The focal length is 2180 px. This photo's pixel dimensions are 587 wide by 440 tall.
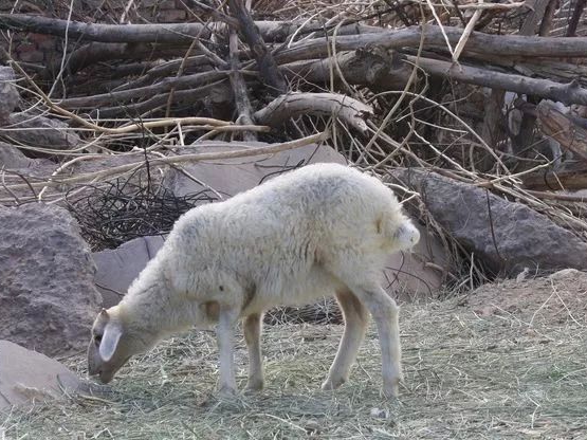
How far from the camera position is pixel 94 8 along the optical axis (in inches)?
975

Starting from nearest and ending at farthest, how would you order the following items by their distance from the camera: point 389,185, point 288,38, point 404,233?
1. point 404,233
2. point 389,185
3. point 288,38

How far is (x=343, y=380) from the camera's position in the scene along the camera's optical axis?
11.2 metres

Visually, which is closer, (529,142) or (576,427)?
(576,427)

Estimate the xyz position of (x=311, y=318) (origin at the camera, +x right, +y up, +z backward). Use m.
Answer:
(0.13, -0.70, -15.47)

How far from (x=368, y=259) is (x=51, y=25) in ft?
40.1

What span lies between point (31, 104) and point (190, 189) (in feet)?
13.7

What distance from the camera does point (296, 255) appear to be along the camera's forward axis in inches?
421

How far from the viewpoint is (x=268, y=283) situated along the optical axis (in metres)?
10.8

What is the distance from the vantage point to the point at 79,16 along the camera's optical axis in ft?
78.0

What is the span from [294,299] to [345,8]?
1172cm

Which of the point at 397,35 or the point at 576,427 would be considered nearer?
the point at 576,427

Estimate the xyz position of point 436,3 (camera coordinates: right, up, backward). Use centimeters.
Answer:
(139, 211, -2119)

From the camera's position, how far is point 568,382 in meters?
10.8

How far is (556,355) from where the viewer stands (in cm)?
1200

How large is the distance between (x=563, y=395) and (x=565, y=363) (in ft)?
4.40

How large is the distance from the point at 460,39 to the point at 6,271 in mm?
6560

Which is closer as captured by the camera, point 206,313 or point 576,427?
point 576,427

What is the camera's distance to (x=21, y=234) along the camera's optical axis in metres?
14.1

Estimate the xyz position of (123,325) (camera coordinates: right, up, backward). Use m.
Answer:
(-0.88, -0.54, -11.24)

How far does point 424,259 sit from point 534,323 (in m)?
3.65

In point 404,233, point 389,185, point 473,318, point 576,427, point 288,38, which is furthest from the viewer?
point 288,38

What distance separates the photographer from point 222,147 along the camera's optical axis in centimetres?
1783
